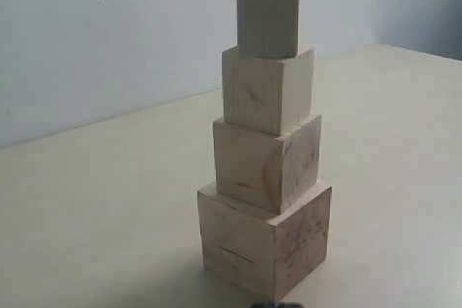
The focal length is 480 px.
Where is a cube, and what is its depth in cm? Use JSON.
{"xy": [265, 251], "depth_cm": 36.2}
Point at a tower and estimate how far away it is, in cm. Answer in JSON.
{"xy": [265, 209], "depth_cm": 36.5}
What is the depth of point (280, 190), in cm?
35.2
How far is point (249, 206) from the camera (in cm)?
36.9
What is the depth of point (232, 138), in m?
0.352
